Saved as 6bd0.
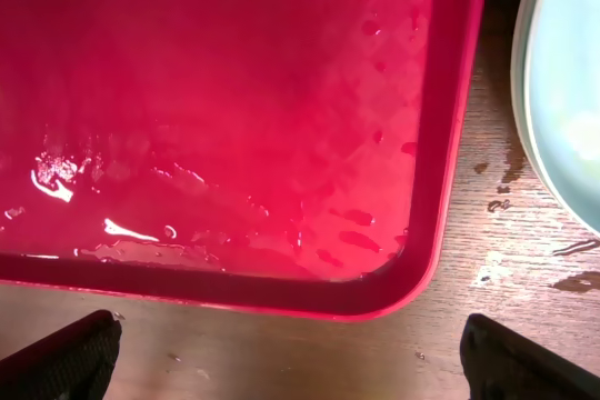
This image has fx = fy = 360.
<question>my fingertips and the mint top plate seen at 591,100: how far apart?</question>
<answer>About 5.4 inches.</answer>
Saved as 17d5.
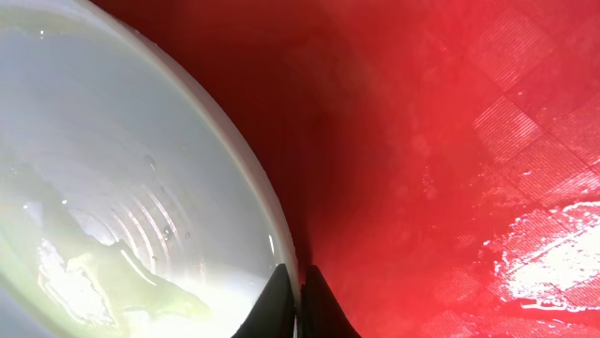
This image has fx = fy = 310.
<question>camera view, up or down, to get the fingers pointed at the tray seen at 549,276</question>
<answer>Up.</answer>
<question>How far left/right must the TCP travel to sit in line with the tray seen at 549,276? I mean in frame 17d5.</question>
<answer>2.6 inches right.</answer>
